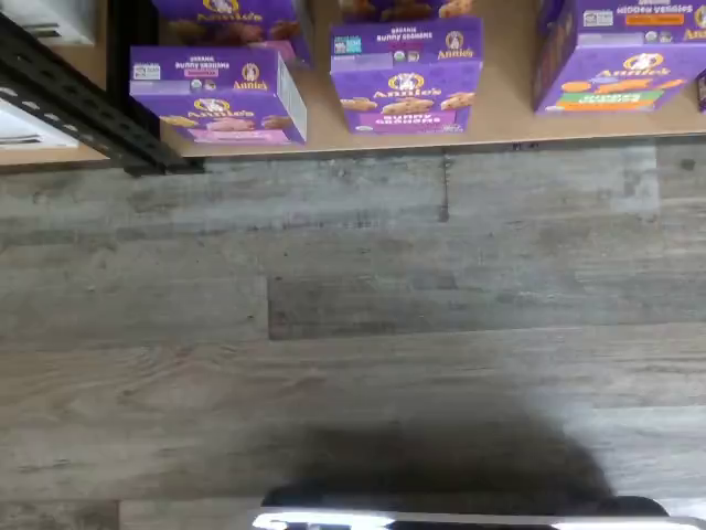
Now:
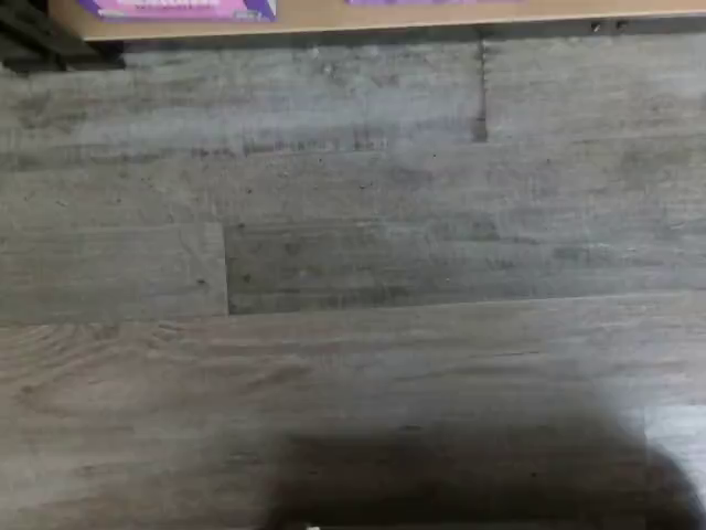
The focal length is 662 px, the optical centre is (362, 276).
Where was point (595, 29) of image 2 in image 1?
[516, 148]
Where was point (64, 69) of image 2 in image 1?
[164, 173]
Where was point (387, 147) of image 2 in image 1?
[380, 225]
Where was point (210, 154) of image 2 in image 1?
[259, 229]
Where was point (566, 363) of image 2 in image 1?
[506, 377]
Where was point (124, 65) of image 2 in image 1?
[204, 171]
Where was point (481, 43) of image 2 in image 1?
[444, 156]
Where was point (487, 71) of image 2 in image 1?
[448, 174]
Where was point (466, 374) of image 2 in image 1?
[435, 384]
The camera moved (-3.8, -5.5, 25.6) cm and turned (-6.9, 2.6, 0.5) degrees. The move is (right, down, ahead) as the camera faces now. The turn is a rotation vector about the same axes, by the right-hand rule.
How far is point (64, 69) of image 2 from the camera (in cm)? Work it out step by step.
In image 1: (164, 173)
Lens distortion: small
With the camera's turn undone = (164, 173) rotated by (6.9, -2.6, -0.5) degrees = (124, 89)
Shift in x = 124 - 64 = 60 px
Pixels from centre = 124 - 362 = -238 px
Depth = (focal length * move right - pixels from centre * move ahead) / shift = (662 * (-3.8) - (-238) * 25.6) / 60 = (-2515.6 - (-6092.8)) / 60 = 3577.2 / 60 = 59.6 cm
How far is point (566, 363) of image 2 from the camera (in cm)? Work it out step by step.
In image 1: (506, 377)
Lens distortion: small
With the camera's turn undone = (506, 377) rotated by (6.9, -2.6, -0.5) degrees = (474, 295)
Shift in x = 474 - 566 = -92 px
Pixels from centre = 474 - 362 = 112 px
Depth = (focal length * move right - pixels from centre * move ahead) / shift = (662 * (-3.8) - 112 * 25.6) / (-92) = (-2515.6 - 2867.2) / (-92) = -5382.8 / (-92) = 58.5 cm
